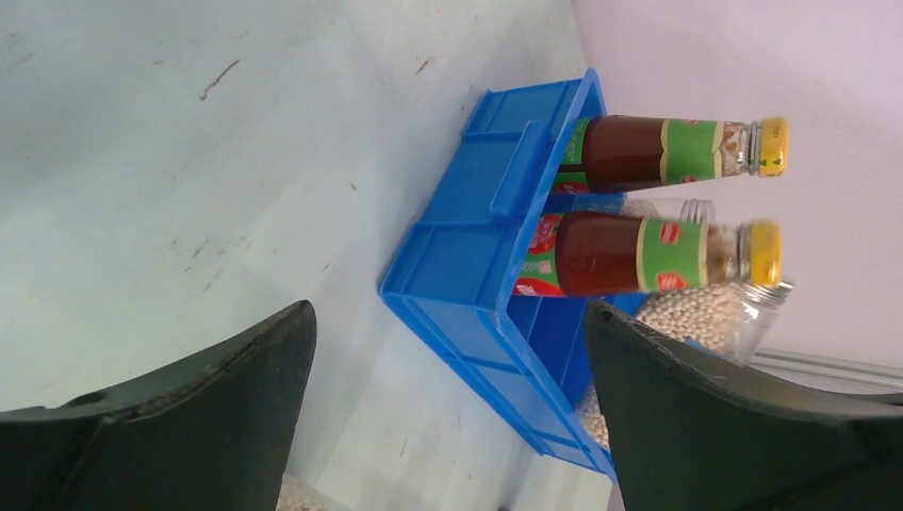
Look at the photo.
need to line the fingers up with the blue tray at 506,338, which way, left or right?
right

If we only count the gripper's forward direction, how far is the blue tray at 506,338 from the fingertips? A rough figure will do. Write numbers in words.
three centimetres

